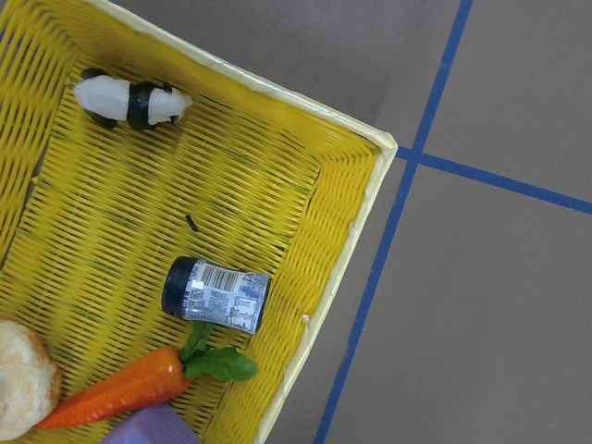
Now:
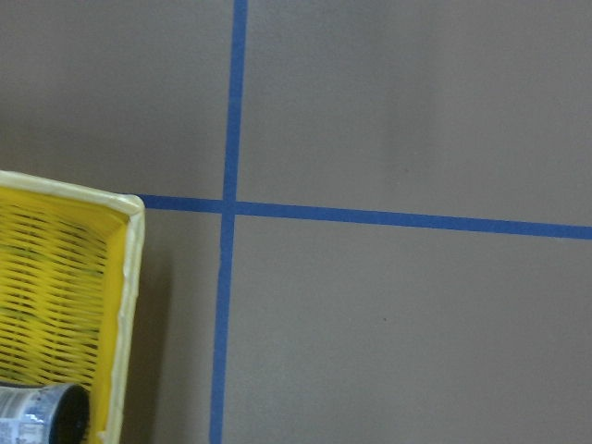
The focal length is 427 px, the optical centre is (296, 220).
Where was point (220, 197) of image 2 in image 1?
[411, 146]
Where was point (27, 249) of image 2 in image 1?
[243, 155]
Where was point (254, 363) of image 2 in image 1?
[400, 290]
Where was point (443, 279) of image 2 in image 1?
[565, 255]
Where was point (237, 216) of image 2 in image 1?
[419, 166]
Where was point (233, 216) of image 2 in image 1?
[416, 165]
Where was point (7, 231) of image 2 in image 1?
[232, 136]
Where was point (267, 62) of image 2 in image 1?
[479, 38]
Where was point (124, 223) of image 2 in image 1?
[372, 154]
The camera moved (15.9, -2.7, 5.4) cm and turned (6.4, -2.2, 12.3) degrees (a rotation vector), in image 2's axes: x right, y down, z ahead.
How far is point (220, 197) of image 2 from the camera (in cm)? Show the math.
In image 1: (411, 146)
Lens distortion: small
Without the rotation = (411, 146) rotated by (-6.4, 2.2, -12.3) degrees = (413, 169)
Shift in x = 413 − 220 = 193 px
Pixels from centre = 413 − 296 = 117 px
Depth = (focal length × move right − pixels from centre × move ahead) ÷ shift = (427 × 15.9 − 117 × 5.4) ÷ 193 = (6789.3 − 631.8) ÷ 193 = 6157.5 ÷ 193 = 31.9 cm
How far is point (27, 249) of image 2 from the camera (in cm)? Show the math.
In image 1: (243, 155)
Lens distortion: small
Without the rotation = (243, 155) rotated by (-6.4, 2.2, -12.3) degrees = (253, 214)
Shift in x = 253 − 27 = 226 px
Pixels from centre = 253 − 296 = -43 px
Depth = (focal length × move right − pixels from centre × move ahead) ÷ shift = (427 × 15.9 − (-43) × 5.4) ÷ 226 = (6789.3 − (-232.2)) ÷ 226 = 7021.5 ÷ 226 = 31.1 cm
